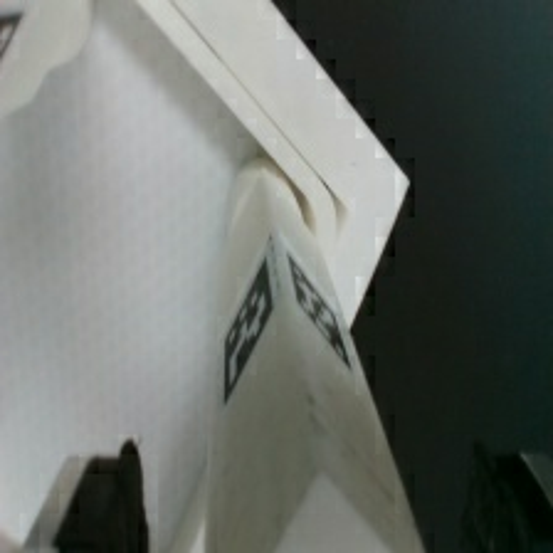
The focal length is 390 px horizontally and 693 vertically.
How much distance separates the camera from the spot at [213, 309], in inches? Leave out the unit.
Answer: 7.8
How far from the spot at [55, 435] is the spot at [396, 443], in inches? Leave out the unit.
Answer: 7.4
Does the camera see the spot at [396, 443] from a shorter distance than the spot at [341, 485]?
Answer: No
What's the camera's distance to the spot at [55, 435], in inches? Leave out the unit.
Answer: 7.9
When you look at this photo, can you tell me which of the two, the spot at [354, 208] or the spot at [480, 72], is positioned farther away from the camera that took it?
Answer: spot at [480, 72]
What is the depth value of the spot at [480, 322], in inches? Leave out the unit.
Answer: 8.9
